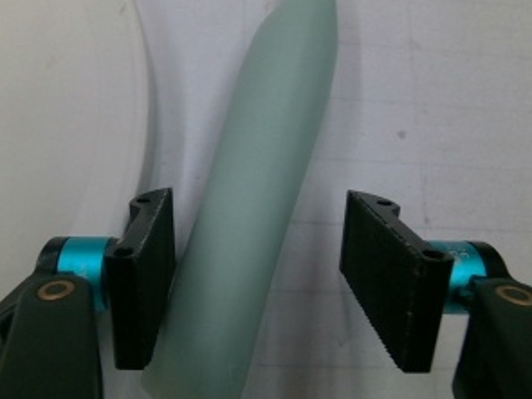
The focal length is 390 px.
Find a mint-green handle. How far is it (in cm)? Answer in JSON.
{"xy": [193, 378], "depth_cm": 7.0}
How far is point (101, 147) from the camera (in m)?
0.101
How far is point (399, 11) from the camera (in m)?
0.129
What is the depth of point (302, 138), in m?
0.099
